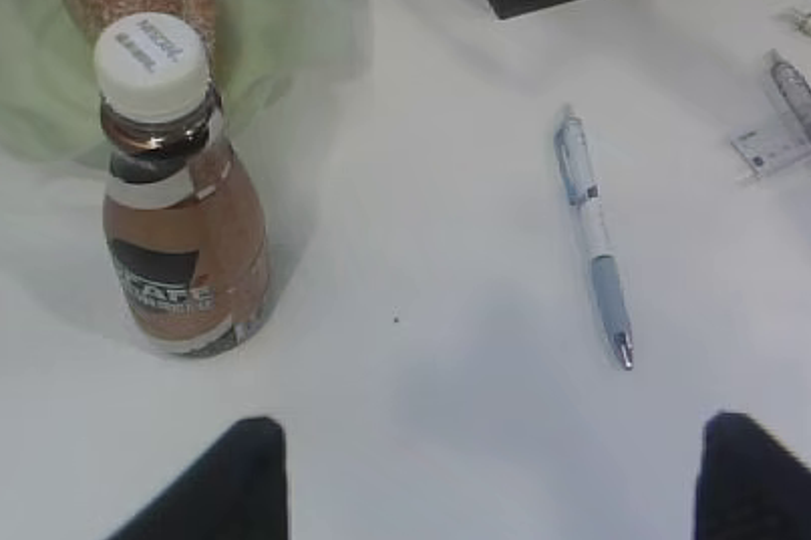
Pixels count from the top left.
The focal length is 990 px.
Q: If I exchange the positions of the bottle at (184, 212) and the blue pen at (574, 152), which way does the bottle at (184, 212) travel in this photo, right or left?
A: right
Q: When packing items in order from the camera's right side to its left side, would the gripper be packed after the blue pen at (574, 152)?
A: yes
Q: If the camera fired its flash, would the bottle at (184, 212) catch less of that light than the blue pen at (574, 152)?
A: no
